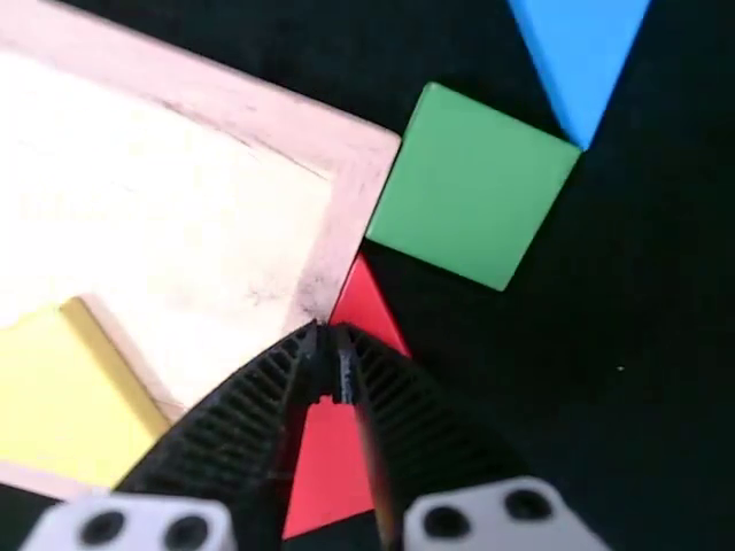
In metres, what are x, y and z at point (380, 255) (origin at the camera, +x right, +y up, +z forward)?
(0.005, 0.003, 0.127)

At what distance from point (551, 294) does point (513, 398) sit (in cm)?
3.2

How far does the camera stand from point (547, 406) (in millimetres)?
144

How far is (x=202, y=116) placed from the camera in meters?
0.11

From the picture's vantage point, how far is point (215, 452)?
0.09 metres

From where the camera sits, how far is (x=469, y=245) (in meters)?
0.12

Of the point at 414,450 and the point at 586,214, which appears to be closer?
the point at 414,450

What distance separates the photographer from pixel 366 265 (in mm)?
124

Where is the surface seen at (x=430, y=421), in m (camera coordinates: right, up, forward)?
(0.013, -0.028, 0.096)

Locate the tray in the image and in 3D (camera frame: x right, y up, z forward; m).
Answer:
(346, 207), at (-0.003, 0.013, 0.116)

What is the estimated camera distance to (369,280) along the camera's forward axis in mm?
124

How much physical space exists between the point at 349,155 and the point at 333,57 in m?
0.02

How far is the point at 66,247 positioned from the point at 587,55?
0.12 meters

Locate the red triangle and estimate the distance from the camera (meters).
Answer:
[370, 308], 0.127 meters

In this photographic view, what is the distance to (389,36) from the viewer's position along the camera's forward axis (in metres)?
0.11

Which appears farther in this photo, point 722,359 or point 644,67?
point 722,359

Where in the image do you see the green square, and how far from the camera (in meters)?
(471, 201), 0.114 meters

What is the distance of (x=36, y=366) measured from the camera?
0.413 feet

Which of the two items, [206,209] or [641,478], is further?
[641,478]

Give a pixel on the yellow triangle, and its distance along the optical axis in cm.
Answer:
[57,392], 12.8 cm

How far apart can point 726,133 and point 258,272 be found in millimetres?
113
